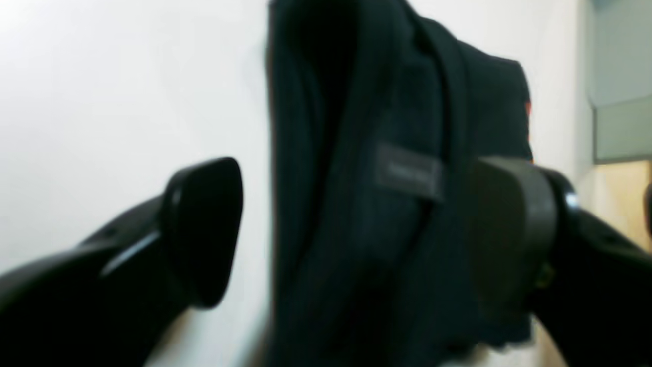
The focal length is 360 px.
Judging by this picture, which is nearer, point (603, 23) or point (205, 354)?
point (205, 354)

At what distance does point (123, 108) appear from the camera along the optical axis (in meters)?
0.137

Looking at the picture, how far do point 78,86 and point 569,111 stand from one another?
528 millimetres

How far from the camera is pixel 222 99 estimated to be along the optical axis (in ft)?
0.530

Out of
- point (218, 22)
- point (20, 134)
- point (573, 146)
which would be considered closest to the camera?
point (20, 134)

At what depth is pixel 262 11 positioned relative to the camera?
178 millimetres

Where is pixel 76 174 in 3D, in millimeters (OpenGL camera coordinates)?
(-81, 3, -126)

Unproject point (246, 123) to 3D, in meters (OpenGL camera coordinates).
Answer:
(-0.035, 0.026, -0.166)

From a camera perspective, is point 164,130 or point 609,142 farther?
point 609,142

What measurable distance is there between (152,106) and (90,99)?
0.063 feet

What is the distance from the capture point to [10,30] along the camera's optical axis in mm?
120

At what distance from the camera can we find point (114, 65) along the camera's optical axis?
0.137 metres

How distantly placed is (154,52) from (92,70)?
23mm

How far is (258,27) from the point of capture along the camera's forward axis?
176mm

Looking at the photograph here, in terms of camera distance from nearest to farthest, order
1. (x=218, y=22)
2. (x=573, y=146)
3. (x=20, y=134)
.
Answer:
(x=20, y=134) < (x=218, y=22) < (x=573, y=146)

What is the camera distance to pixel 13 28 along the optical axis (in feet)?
0.396

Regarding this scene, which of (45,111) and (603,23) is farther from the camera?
(603,23)

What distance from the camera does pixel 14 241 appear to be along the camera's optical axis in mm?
115

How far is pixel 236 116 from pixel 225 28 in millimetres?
38

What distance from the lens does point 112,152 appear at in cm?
13.3

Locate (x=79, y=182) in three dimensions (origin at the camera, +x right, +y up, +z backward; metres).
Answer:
(-0.081, 0.000, -0.126)
